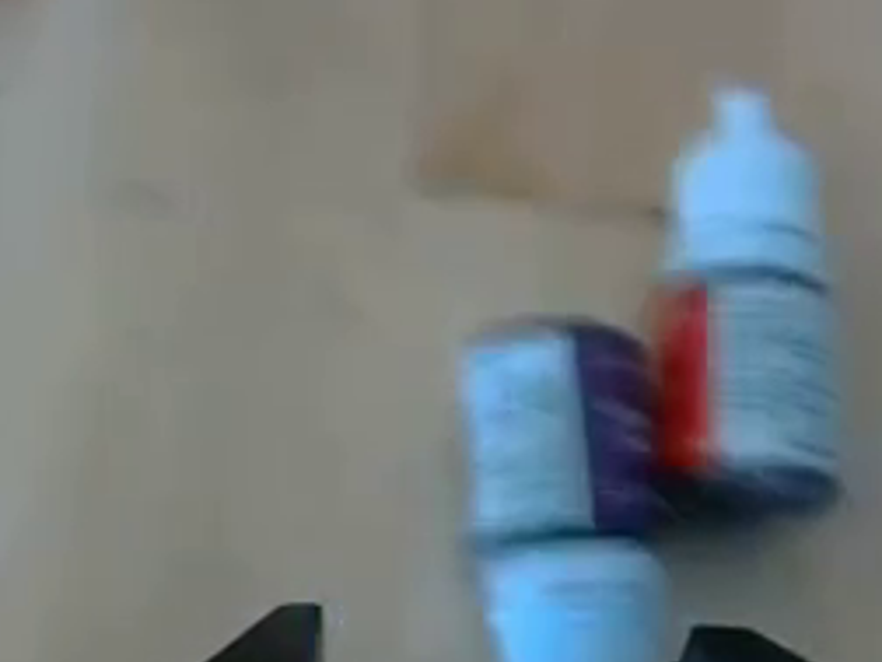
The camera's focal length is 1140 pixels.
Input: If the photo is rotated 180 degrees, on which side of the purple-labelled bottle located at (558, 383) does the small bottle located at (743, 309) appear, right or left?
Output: left
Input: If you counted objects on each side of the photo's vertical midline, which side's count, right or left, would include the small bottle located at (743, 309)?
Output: right
